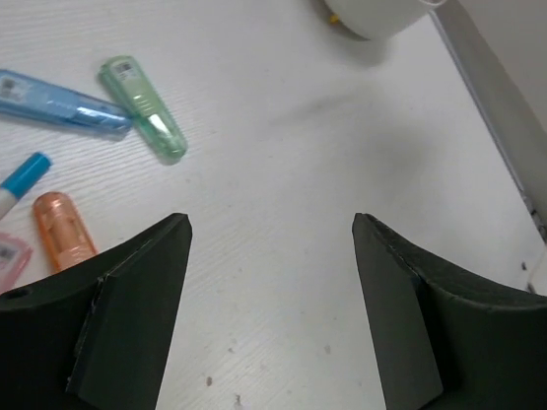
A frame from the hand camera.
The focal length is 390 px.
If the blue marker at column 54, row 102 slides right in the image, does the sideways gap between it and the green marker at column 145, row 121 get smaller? yes
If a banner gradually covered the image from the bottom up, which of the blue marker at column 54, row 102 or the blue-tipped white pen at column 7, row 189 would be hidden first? the blue-tipped white pen
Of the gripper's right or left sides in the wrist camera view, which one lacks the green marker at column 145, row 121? right
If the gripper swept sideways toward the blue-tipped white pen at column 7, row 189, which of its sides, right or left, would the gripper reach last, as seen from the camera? left
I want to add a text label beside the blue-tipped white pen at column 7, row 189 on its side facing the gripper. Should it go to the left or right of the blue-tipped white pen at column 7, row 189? right
